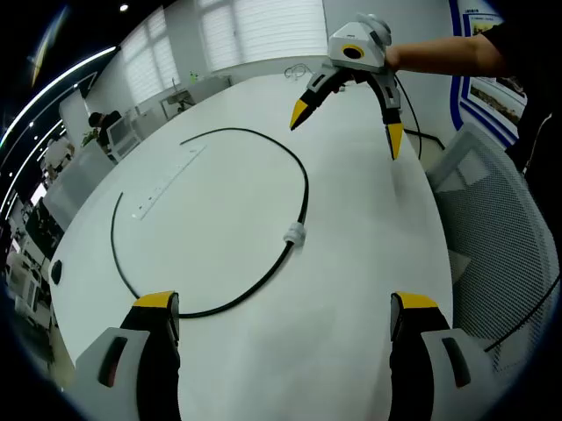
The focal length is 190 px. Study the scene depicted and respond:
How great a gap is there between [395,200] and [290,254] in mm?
215

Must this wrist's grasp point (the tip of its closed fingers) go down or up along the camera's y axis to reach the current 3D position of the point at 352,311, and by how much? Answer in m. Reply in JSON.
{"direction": "down", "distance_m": 0.061}

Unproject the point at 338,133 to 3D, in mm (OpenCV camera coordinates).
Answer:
(178, -258, 554)

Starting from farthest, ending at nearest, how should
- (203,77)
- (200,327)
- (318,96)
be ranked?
(203,77)
(318,96)
(200,327)

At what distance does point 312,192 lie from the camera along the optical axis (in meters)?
0.366

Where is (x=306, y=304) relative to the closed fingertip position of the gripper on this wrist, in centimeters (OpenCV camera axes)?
(2.5, 5.7, 9.6)

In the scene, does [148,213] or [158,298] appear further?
[148,213]

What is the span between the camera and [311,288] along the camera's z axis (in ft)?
0.741

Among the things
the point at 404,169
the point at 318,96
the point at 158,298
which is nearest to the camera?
the point at 158,298

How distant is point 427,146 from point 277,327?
2.697 meters

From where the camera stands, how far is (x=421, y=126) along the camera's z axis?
184.0cm

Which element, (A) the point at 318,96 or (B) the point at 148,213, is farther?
(B) the point at 148,213

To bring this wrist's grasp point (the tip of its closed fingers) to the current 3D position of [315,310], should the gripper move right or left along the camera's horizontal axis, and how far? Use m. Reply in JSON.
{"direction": "right", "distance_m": 0.035}

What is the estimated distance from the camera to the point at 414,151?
40.0 cm

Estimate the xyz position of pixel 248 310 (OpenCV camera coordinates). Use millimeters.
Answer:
(-48, 132, 220)

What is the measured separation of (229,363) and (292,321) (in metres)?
0.101

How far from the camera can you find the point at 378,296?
193mm

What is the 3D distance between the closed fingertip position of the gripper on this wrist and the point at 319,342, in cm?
11.3

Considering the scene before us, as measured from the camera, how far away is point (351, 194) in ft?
1.100

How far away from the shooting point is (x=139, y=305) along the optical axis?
6.5 cm

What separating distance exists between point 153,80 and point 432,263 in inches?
168.74

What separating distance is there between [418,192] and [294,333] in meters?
0.329

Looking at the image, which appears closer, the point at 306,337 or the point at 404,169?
the point at 306,337

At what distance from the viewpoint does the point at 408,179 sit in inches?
12.92

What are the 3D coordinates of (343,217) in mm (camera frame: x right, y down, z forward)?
(99, 9, 299)

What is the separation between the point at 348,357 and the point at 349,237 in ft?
0.569

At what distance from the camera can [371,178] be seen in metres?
0.355
